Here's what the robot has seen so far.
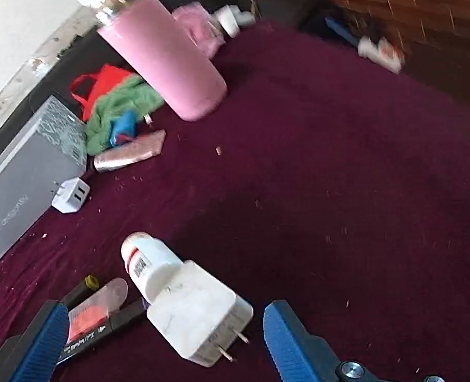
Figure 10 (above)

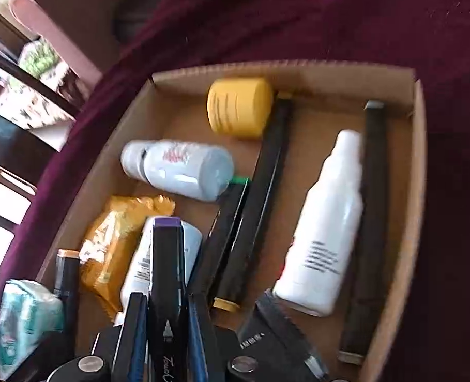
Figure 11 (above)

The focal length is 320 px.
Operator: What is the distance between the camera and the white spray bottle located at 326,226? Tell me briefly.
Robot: That's 13.6 centimetres.
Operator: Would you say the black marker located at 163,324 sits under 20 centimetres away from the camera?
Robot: yes
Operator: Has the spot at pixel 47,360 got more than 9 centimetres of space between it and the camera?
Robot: yes
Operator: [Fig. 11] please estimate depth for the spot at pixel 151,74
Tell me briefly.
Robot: The depth is 30.1 centimetres.
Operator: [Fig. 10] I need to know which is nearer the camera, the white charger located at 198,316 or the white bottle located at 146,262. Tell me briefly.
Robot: That's the white charger.
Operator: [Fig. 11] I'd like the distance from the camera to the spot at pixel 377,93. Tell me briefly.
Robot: 16.8 centimetres, roughly.
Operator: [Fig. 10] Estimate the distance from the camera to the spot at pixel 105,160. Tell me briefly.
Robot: Around 36.1 centimetres.
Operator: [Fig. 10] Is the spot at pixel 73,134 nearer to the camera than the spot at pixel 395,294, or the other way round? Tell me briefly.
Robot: The closer one is the spot at pixel 395,294.
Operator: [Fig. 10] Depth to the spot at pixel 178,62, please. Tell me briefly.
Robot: Approximately 28.7 centimetres.
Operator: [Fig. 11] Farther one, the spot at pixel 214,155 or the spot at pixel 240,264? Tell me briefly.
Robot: Looks like the spot at pixel 214,155.
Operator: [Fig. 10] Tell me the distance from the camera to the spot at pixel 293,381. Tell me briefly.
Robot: The depth is 8.4 centimetres.
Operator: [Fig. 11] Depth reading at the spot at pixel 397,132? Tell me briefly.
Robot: Depth: 16.8 centimetres.
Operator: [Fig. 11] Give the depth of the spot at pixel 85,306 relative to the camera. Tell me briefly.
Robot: Roughly 17.5 centimetres from the viewpoint.
